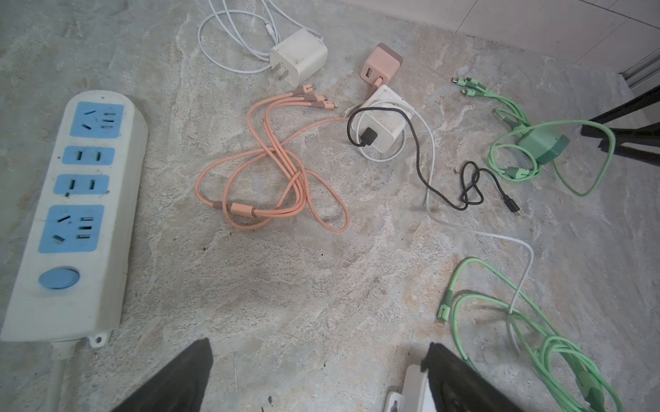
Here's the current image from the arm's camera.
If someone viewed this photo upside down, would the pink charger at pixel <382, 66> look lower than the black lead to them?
yes
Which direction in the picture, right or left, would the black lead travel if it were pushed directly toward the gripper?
left
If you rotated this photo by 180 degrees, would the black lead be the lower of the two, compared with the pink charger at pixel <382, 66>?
no
